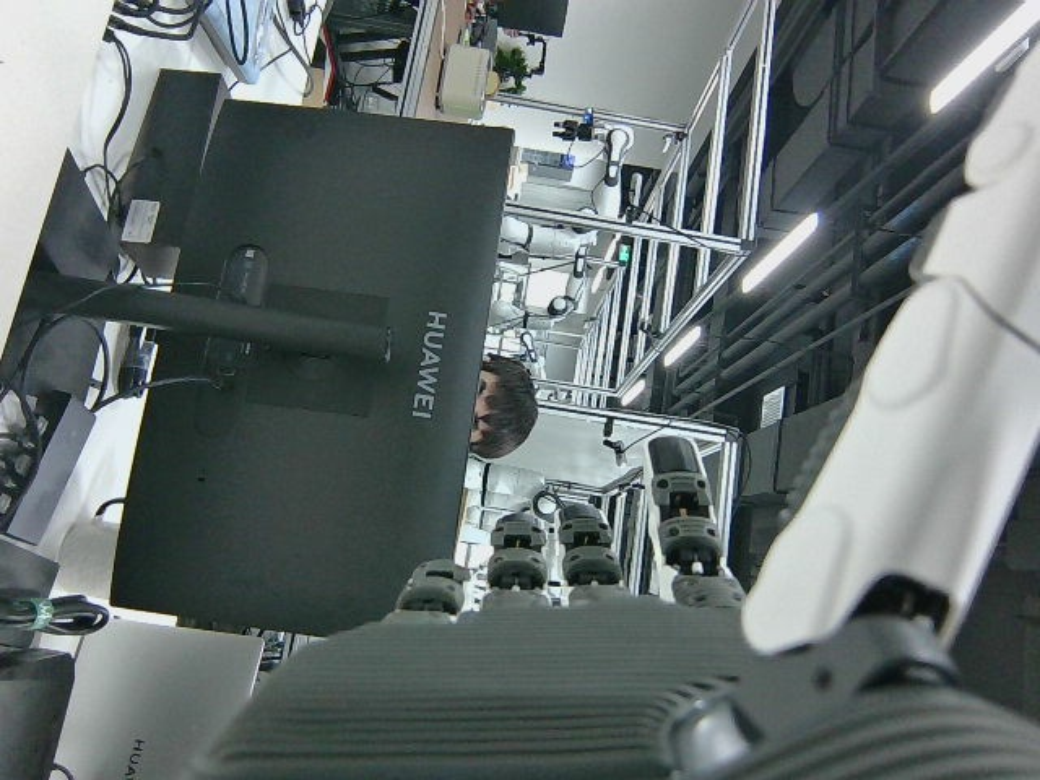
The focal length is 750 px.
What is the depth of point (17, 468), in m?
0.681
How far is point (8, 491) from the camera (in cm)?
67.5
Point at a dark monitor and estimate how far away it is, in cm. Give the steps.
Pixel: (294, 488)
Opposite edges: (274, 628), (348, 113)
Size in pixels = sqrt((348 - 274)^2 + (628 - 113)^2) = 520 px
True size: about 52.2 cm
Depth = focal length * true size / size in pixels = 750 * 52.2 / 520 = 75.3 cm
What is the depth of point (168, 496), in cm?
71.3
